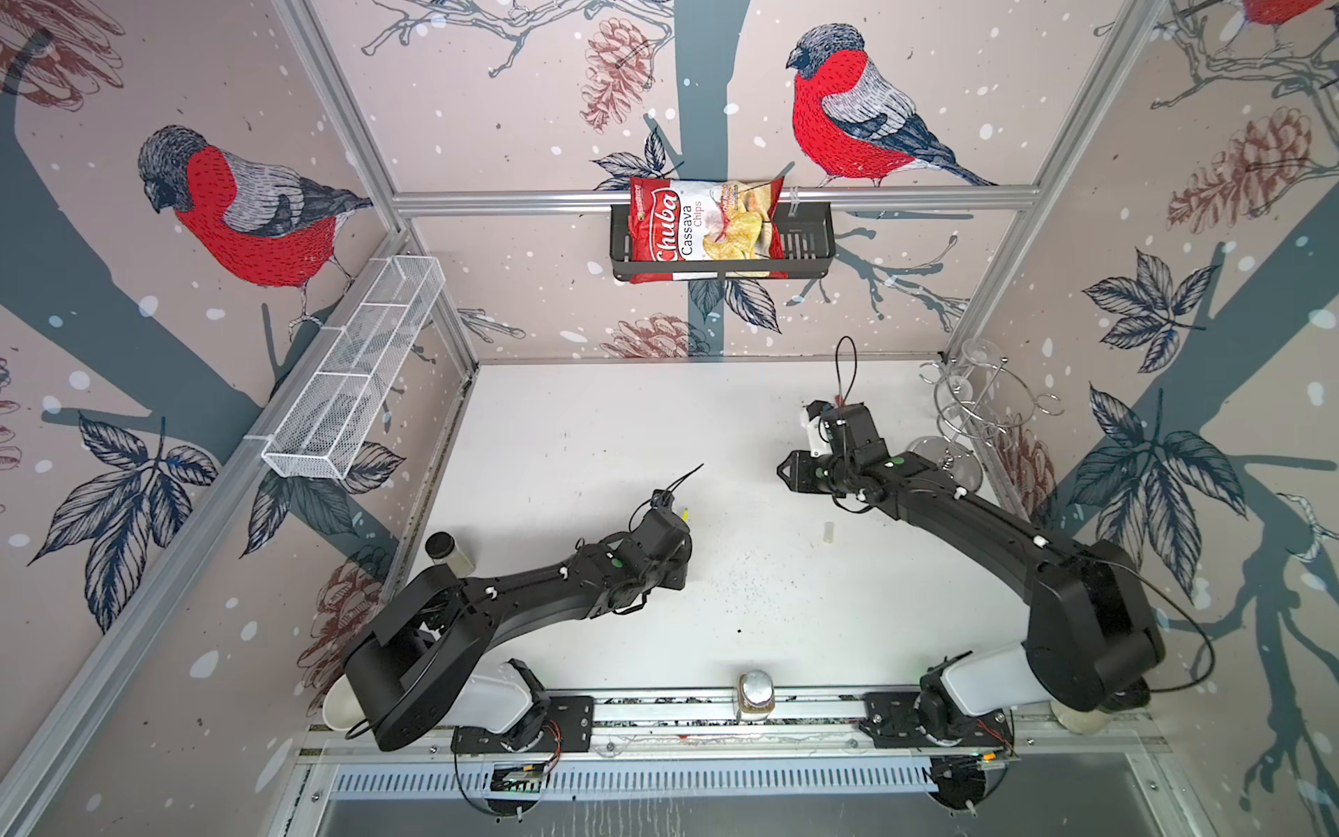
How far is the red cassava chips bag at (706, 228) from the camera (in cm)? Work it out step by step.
Edge pixels: (705, 179), (708, 278)
Physical size ≈ 16.5 cm
Size in pixels = √((708 − 705)² + (278 − 179)²) = 99 px
Focal length ≈ 510 px
Depth = focal length × physical size ÷ size in pixels = 510 × 16.5 ÷ 99 = 85.0 cm
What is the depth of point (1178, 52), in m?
0.683
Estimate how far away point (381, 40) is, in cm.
77.4
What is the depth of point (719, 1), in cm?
75.5
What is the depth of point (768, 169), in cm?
94.2
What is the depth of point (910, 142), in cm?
89.9
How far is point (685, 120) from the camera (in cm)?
87.8
